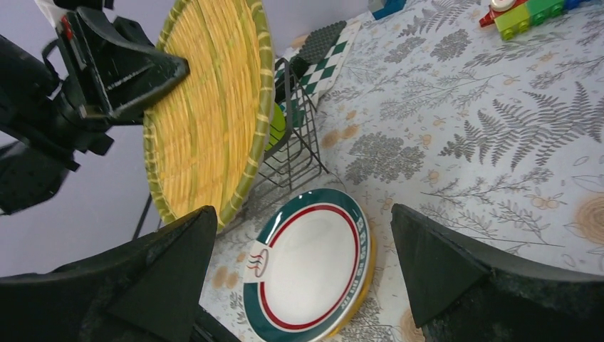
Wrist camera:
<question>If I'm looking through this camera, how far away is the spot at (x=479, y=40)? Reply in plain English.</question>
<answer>I'd estimate 42.0cm.</answer>
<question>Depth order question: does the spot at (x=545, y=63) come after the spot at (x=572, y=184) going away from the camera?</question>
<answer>Yes</answer>
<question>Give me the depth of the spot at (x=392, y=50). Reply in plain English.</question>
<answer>The spot at (x=392, y=50) sits about 54.7cm away.</answer>
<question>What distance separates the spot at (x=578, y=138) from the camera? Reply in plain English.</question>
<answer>27.5cm, roughly.</answer>
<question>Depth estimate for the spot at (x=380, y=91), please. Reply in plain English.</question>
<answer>50.5cm or so.</answer>
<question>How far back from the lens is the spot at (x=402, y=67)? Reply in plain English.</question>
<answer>About 50.0cm from the camera.</answer>
